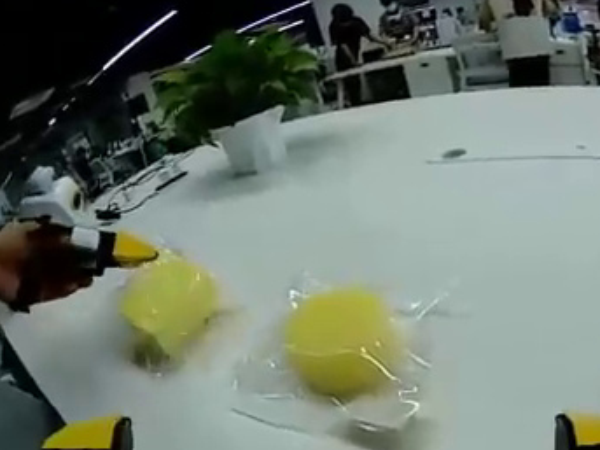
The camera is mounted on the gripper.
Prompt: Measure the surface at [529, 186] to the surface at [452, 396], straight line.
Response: Just about 31.3 centimetres.

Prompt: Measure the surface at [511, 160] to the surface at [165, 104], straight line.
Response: Just about 71.4 centimetres.

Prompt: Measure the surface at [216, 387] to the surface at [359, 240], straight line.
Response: Just about 22.5 centimetres.

